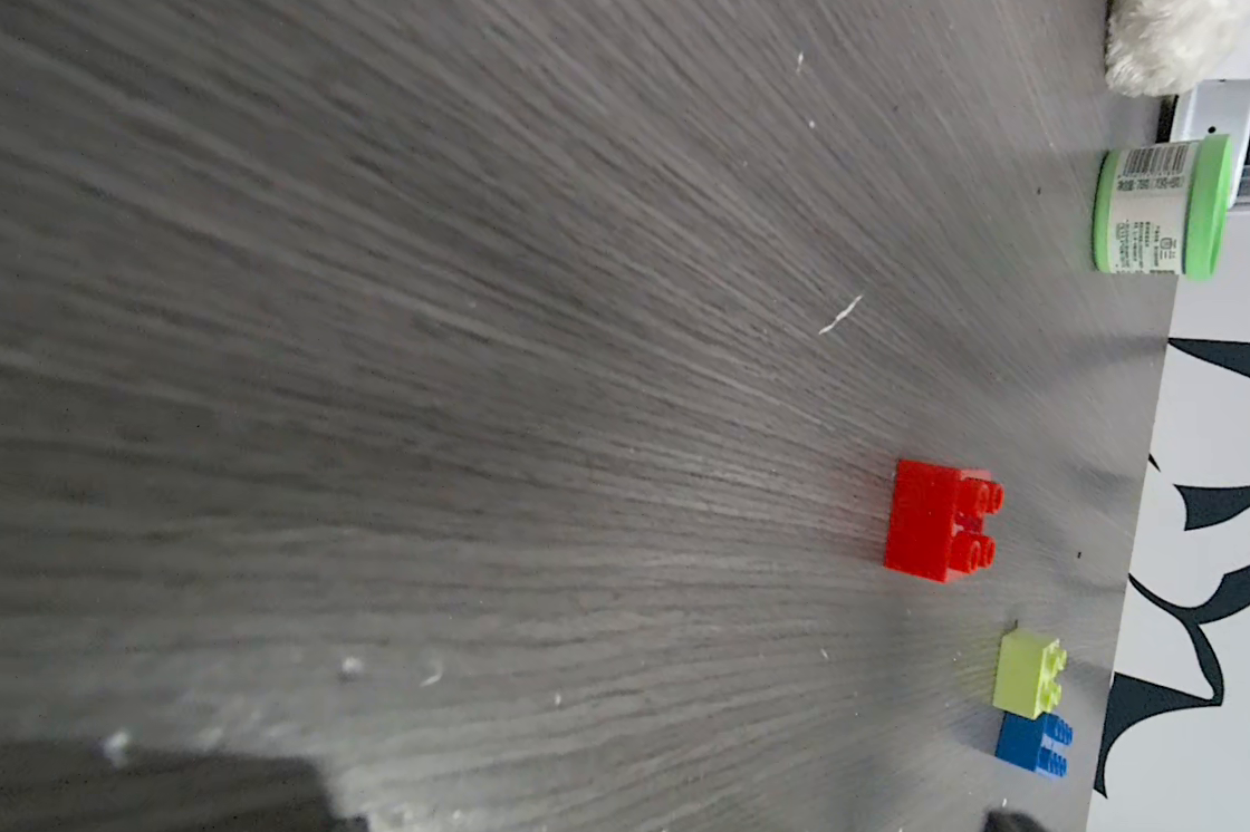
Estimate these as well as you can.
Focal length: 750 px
<question>Hey, how wide's the lego at pixel (942, 550)? Roughly is fine.</question>
<answer>My estimate is 3 cm.</answer>
<question>Depth estimate for the lego at pixel (942, 550), please. Roughly is fine.</question>
<answer>That's 22 cm.</answer>
